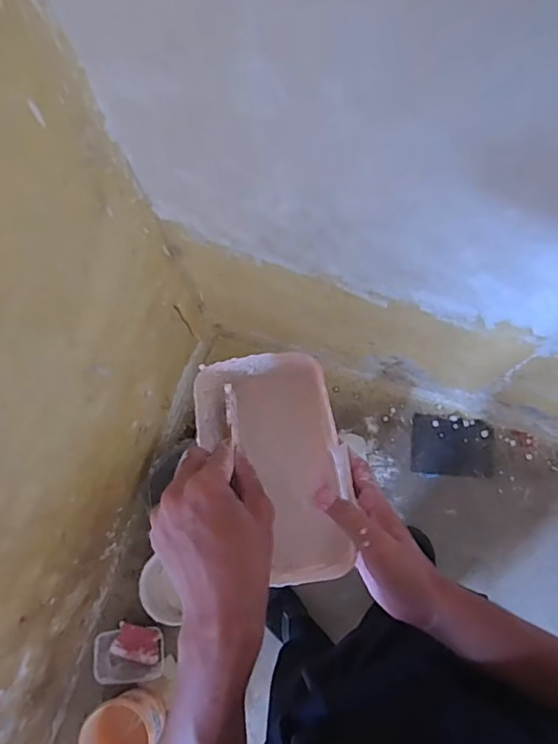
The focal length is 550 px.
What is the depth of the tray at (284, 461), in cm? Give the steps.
Edge pixels: (244, 356), (317, 582)
Real size ≈ 20.2 cm
Apparent size = √((317 − 244)² + (582 − 356)²) = 237 px
Depth = focal length × real size / apparent size = 550 × 20.2 / 237 = 46.9 cm
